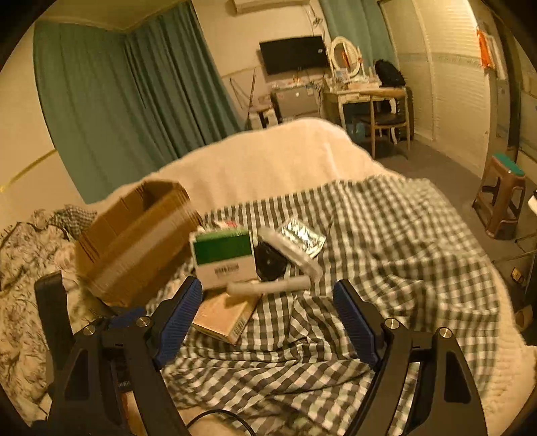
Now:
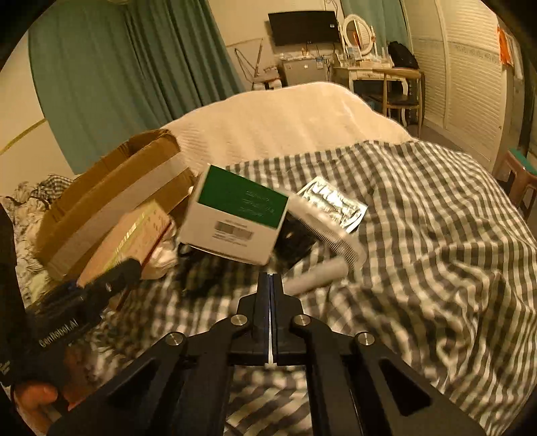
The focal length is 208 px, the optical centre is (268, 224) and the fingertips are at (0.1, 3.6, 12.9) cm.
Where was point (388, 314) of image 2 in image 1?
[330, 312]
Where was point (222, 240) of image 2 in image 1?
[220, 276]
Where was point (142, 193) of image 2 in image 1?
[163, 231]
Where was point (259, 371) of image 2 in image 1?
[247, 351]
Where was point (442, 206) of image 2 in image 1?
[388, 232]
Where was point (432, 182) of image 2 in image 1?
[382, 213]
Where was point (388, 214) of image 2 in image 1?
[340, 243]
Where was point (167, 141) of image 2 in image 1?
[179, 192]
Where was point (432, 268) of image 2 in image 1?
[370, 280]
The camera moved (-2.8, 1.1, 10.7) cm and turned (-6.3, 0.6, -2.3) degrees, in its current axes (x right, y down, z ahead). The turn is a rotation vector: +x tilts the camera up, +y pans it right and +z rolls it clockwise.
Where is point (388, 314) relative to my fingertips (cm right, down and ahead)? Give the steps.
Match in image 1: (330, 312)
Lens distortion: too large to triangulate
Depth ≈ 14.1 cm
Right of the camera ≈ 10.1 cm
Down from the camera ≈ 7.5 cm
From the fingertips = (right, down, depth) - fingertips = (10.1, 7.5, 14.1) - (0.1, 3.6, 12.9) = (10.0, 3.9, 1.2) cm
Between the fingers? no
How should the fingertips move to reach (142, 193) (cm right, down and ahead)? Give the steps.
Match in image 1: (163, 231)
Lens distortion: too large to triangulate
Depth ≈ 24.9 cm
Right of the camera ≈ -17.5 cm
Down from the camera ≈ -4.4 cm
From the fingertips = (right, down, depth) - fingertips = (-17.5, -4.4, 24.9) - (0.1, 3.6, 12.9) = (-17.6, -8.0, 12.0) cm
Between the fingers? no
